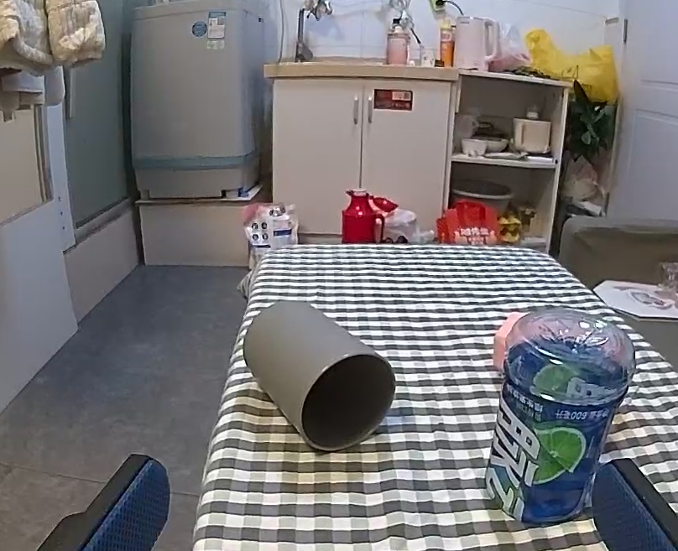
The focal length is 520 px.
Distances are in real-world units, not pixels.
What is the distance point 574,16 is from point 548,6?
0.14 meters

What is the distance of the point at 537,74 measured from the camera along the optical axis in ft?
6.53

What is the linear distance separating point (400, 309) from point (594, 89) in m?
1.94

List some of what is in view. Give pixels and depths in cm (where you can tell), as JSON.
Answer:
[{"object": "grey cup", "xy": [318, 374], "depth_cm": 29.8}, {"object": "blue transparent cup", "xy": [556, 415]}]

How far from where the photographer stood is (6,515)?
80.6cm

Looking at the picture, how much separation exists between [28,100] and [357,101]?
4.013 ft

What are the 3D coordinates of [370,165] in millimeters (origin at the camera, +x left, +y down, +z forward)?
(-121, -439, 2029)

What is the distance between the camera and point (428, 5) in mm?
2134

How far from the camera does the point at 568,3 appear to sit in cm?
205.6

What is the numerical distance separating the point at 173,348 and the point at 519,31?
2.02 metres

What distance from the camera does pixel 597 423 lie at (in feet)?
0.75

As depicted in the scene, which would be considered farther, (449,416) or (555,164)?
(555,164)

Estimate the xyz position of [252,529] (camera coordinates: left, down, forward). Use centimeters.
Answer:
(5.1, 14.0, 26.1)

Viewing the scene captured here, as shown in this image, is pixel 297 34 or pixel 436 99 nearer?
pixel 436 99

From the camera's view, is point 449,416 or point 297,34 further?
point 297,34

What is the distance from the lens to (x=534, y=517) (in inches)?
10.00

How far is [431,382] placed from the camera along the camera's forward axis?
0.40 metres

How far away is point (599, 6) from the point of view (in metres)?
2.03
